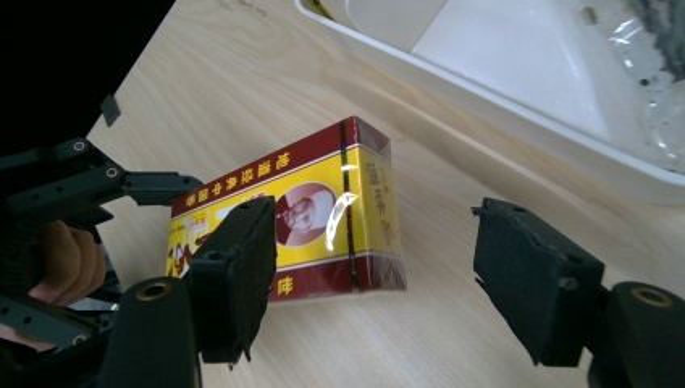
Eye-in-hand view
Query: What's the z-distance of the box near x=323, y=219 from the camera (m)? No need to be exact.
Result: It's 0.13m away.
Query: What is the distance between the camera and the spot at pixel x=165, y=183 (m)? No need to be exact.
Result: About 0.19m from the camera.
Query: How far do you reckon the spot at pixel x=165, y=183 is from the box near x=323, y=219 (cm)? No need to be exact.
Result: Approximately 11cm.
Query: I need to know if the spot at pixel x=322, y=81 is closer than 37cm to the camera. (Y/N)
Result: Y
